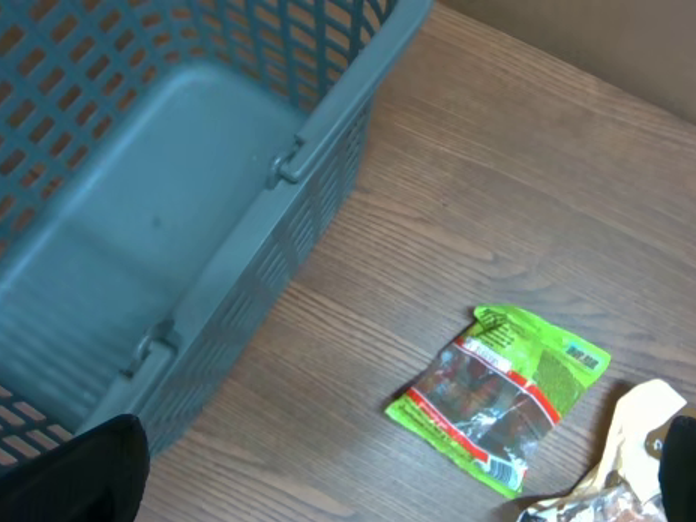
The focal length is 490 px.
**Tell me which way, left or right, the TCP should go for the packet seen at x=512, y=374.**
right

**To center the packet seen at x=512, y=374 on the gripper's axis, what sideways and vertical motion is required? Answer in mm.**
right by 104 mm and down by 206 mm

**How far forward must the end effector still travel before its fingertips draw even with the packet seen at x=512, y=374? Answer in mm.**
287 mm

